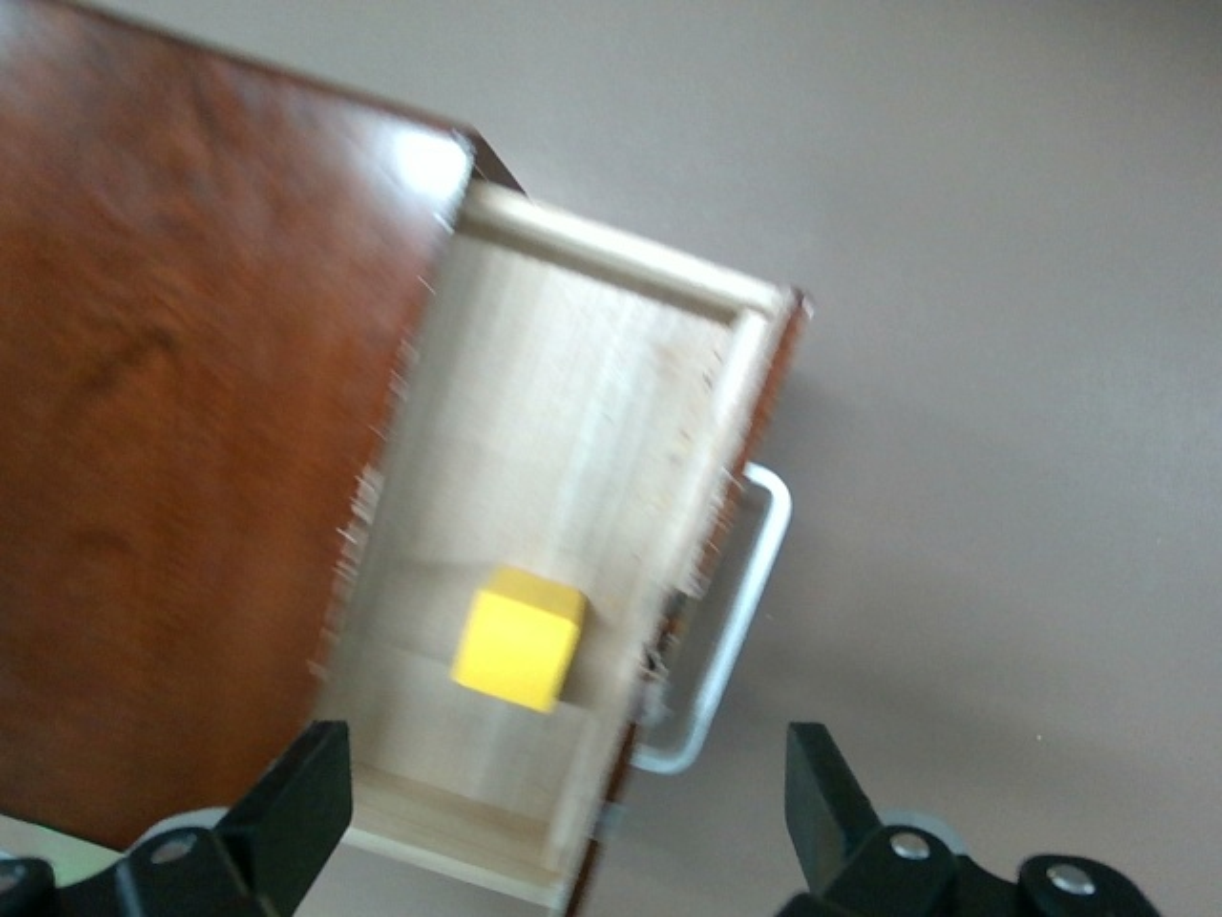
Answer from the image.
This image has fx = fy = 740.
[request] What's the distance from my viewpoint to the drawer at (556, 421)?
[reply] Approximately 387 mm.
